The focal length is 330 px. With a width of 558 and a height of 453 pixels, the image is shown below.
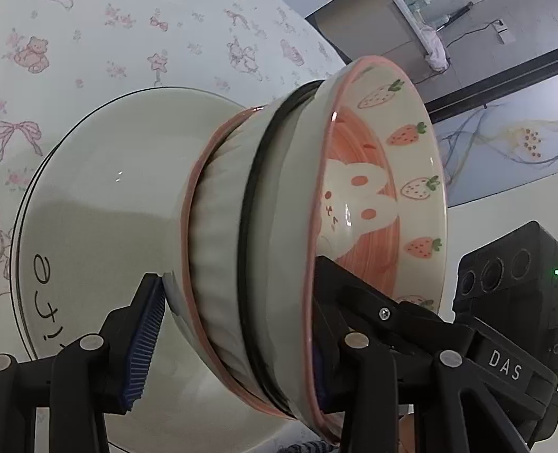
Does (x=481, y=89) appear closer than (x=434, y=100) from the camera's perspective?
Yes

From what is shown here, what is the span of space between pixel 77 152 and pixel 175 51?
0.517ft

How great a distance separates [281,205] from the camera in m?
0.07

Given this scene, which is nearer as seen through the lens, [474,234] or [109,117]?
[109,117]

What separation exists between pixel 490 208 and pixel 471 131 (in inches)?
57.32

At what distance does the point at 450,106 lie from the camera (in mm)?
1709

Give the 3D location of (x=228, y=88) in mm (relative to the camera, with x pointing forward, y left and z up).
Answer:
(265, 42, 121)

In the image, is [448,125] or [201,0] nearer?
[201,0]

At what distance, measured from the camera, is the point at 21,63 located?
0.13 metres

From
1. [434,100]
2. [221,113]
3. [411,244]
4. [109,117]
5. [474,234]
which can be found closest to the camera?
[109,117]

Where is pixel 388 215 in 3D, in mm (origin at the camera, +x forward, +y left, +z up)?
(156, -55, 5)

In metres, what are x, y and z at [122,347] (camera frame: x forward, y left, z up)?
(0.074, 0.039, -0.033)

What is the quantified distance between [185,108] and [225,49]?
15.3 cm

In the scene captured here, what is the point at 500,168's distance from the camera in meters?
1.56

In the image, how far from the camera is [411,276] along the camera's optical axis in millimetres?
152

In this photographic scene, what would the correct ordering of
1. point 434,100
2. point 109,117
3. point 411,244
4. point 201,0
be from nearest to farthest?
point 109,117 < point 411,244 < point 201,0 < point 434,100

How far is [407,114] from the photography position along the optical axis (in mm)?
128

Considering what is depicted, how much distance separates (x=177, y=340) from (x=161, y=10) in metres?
0.26

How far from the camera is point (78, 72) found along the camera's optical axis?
6.29 inches

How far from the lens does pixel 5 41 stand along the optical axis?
11.9 centimetres

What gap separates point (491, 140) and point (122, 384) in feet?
6.85

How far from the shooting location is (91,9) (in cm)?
17.0

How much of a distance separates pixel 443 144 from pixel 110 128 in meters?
2.05
